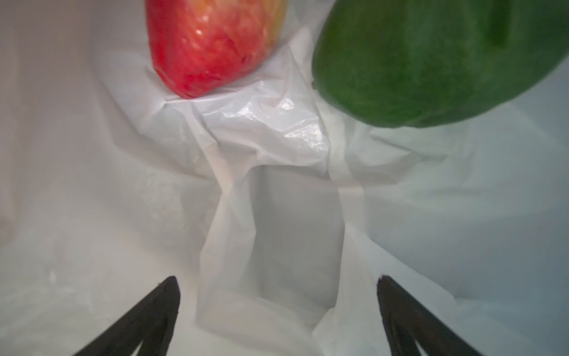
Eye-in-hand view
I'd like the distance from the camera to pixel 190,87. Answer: Maybe 10.5 cm.
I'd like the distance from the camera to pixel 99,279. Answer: Maybe 13.7 cm.
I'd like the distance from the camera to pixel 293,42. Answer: Maybe 10.9 cm.
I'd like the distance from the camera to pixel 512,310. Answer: Maybe 13.0 cm.
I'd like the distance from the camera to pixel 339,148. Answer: Maybe 12.1 cm.
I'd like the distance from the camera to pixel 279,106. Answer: Maybe 11.4 cm.
